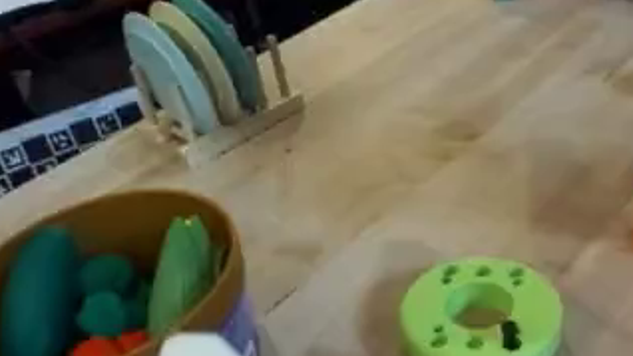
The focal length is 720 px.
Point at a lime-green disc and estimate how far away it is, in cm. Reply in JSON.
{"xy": [482, 307], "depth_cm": 41.9}
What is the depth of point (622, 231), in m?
0.463
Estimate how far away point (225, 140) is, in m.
0.635
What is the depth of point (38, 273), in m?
0.367
